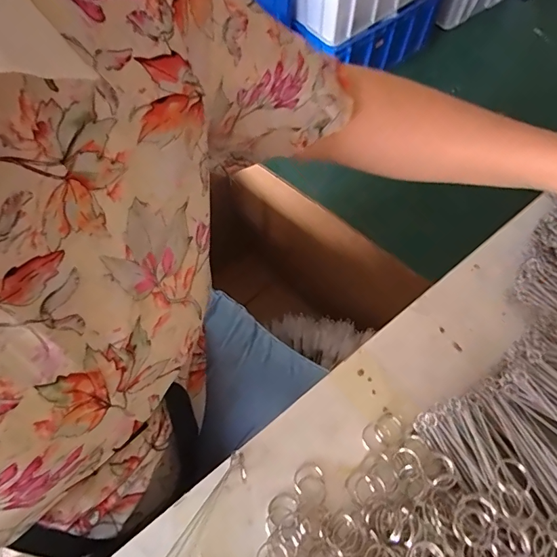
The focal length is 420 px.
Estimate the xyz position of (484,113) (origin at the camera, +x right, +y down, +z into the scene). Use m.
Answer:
(0.165, -0.132, 0.333)

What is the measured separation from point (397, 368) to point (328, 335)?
1.770ft

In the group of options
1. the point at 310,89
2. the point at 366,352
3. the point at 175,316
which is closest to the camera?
the point at 175,316

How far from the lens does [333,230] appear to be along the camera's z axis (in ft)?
2.69

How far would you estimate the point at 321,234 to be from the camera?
33.74 inches

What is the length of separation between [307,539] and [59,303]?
0.841 ft

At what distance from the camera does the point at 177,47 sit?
22.8 cm

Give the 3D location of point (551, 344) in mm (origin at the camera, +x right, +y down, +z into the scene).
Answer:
(238, 57, 362)

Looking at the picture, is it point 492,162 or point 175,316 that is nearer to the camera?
point 175,316

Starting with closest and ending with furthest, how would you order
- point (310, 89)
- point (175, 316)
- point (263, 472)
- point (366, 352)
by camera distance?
point (175, 316), point (310, 89), point (263, 472), point (366, 352)

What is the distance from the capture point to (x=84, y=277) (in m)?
0.23

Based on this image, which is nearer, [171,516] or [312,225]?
[171,516]

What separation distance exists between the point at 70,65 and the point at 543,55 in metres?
2.28

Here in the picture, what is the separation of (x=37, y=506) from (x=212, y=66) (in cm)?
28.1

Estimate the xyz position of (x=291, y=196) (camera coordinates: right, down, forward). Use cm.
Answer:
(2.7, -16.7, 84.2)

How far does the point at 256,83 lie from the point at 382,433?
0.982 feet

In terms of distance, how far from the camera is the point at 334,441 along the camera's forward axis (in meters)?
0.36

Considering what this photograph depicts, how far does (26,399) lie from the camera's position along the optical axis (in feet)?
0.69

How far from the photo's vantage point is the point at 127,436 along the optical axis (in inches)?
11.10

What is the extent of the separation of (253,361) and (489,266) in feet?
0.89

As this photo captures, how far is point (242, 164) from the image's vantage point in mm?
389

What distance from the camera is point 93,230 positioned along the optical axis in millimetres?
223

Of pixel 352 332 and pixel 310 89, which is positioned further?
pixel 352 332
